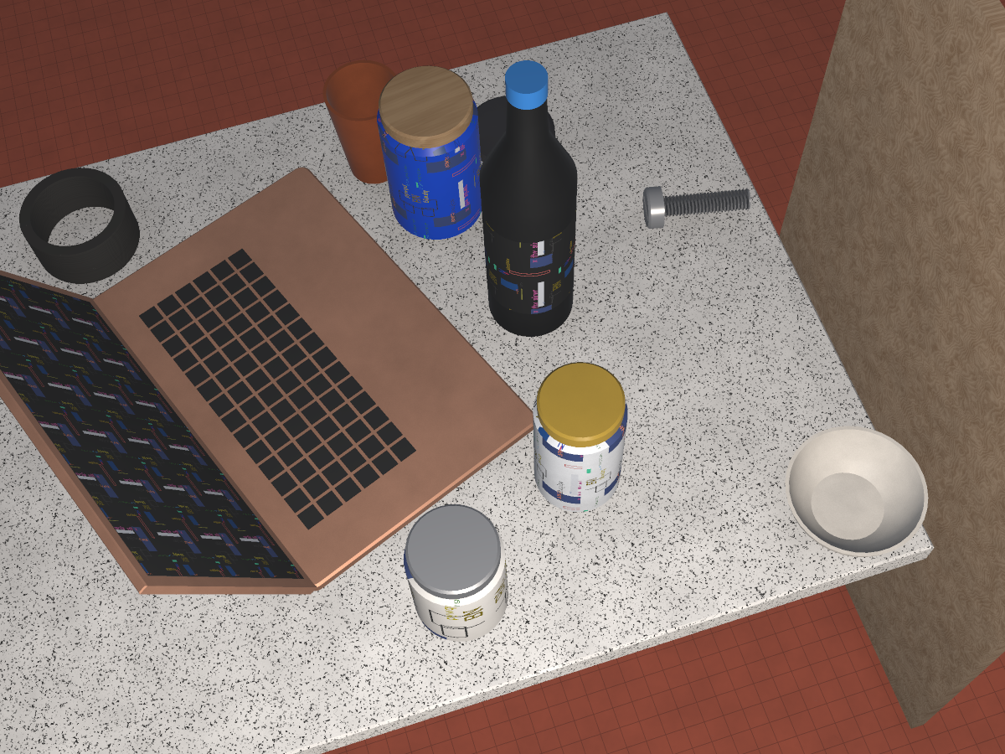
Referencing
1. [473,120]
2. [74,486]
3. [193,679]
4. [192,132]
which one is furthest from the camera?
[192,132]

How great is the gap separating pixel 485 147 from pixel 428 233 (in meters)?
0.098

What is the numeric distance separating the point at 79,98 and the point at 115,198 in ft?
4.591

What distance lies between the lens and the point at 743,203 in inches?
47.06

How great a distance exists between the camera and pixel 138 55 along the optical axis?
2.510 m

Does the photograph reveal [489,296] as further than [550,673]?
Yes

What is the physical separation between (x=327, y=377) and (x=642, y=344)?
277mm

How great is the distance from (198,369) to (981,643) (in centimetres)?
98.7

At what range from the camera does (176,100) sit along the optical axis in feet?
8.060

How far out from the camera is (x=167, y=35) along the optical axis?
2531 mm

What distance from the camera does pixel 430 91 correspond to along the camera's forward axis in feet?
3.624

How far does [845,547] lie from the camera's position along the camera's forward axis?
105.1 centimetres

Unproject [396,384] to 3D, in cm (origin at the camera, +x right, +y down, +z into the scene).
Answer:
(-9.1, 0.7, 113.2)

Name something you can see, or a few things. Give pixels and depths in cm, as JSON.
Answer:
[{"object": "bowl", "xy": [856, 491], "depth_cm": 108.3}, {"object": "jar", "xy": [456, 572], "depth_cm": 94.4}]

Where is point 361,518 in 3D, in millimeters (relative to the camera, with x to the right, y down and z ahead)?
(-115, 115, 1076)

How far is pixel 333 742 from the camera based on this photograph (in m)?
1.012

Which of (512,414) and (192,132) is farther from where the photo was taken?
(192,132)

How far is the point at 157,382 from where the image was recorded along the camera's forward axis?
114.0 centimetres
